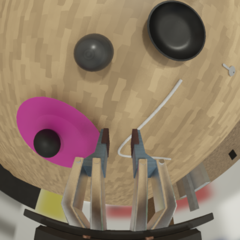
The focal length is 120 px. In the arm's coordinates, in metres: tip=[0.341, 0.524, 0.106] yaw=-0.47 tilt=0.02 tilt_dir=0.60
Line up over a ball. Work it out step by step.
Ball: at (93, 52)
Spot straight below the gripper: (120, 93)
Gap right in the picture ≈ -0.032 m
Gap up in the picture ≈ 0.078 m
Picture right, in the arm's axes = (cos(yaw), sin(yaw)) = (cos(-0.47), sin(-0.47)) = (0.892, -0.453)
Picture up, in the arm's axes = (-sin(yaw), cos(yaw)) = (0.453, 0.892)
Move = gap right × picture right + gap up × picture up = -0.032 × (0.892, -0.453) + 0.078 × (0.453, 0.892) = (0.007, 0.084) m
Target = tip + move = (0.341, 0.524) + (0.007, 0.084) = (0.348, 0.608) m
Distance to move = √(0.007² + 0.084²) = 0.084 m
Lined up already (within 0.02 m)? 0.084 ≥ 0.02, so no
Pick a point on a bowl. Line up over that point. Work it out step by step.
Bowl: at (176, 30)
Spot straight below the gripper: (120, 93)
Gap right in the picture ≈ 0.089 m
Gap up in the picture ≈ 0.121 m
Picture right, in the arm's axes = (cos(yaw), sin(yaw)) = (cos(-0.47), sin(-0.47)) = (0.892, -0.453)
Picture up, in the arm's axes = (-sin(yaw), cos(yaw)) = (0.453, 0.892)
Move = gap right × picture right + gap up × picture up = 0.089 × (0.892, -0.453) + 0.121 × (0.453, 0.892) = (0.134, 0.068) m
Target = tip + move = (0.341, 0.524) + (0.134, 0.068) = (0.475, 0.592) m
Distance to move = √(0.134² + 0.068²) = 0.150 m
Lined up already (within 0.02 m)? 0.150 ≥ 0.02, so no
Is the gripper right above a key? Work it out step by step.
Key: at (230, 69)
Spot straight below the gripper: (120, 93)
Gap right in the picture ≈ 0.240 m
Gap up in the picture ≈ 0.082 m
Picture right, in the arm's axes = (cos(yaw), sin(yaw)) = (cos(-0.47), sin(-0.47)) = (0.892, -0.453)
Picture up, in the arm's axes = (-sin(yaw), cos(yaw)) = (0.453, 0.892)
Move = gap right × picture right + gap up × picture up = 0.240 × (0.892, -0.453) + 0.082 × (0.453, 0.892) = (0.251, -0.036) m
Target = tip + move = (0.341, 0.524) + (0.251, -0.036) = (0.592, 0.488) m
Distance to move = √(0.251² + (-0.036)²) = 0.254 m
Lined up (within 0.02 m)? 0.254 ≥ 0.02, so no
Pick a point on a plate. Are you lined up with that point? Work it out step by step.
Plate: at (62, 122)
Spot straight below the gripper: (120, 93)
Gap right in the picture ≈ -0.135 m
Gap up in the picture ≈ -0.067 m
Picture right, in the arm's axes = (cos(yaw), sin(yaw)) = (cos(-0.47), sin(-0.47)) = (0.892, -0.453)
Picture up, in the arm's axes = (-sin(yaw), cos(yaw)) = (0.453, 0.892)
Move = gap right × picture right + gap up × picture up = -0.135 × (0.892, -0.453) + (-0.067) × (0.453, 0.892) = (-0.151, 0.001) m
Target = tip + move = (0.341, 0.524) + (-0.151, 0.001) = (0.190, 0.525) m
Distance to move = √((-0.151)² + 0.001²) = 0.151 m
Lined up (within 0.02 m)? 0.151 ≥ 0.02, so no
